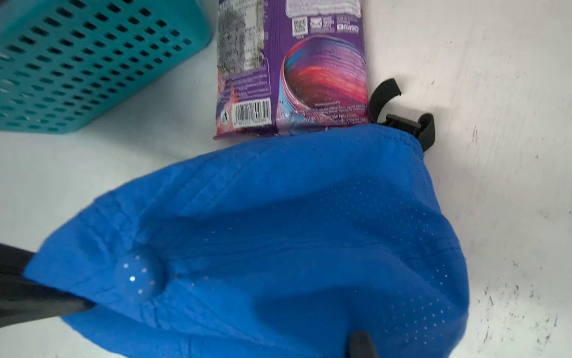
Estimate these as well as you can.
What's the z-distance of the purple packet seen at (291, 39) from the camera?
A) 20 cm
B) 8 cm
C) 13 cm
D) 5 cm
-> A
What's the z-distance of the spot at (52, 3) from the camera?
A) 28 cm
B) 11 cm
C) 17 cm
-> C
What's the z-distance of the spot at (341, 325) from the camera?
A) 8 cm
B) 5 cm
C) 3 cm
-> A
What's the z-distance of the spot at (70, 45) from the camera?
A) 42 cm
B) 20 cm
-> B
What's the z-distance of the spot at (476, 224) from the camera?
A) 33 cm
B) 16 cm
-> B
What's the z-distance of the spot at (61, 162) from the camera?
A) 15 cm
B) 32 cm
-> B
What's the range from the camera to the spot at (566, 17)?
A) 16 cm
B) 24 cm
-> A
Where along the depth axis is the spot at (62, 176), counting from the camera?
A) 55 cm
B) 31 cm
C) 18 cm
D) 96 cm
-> B
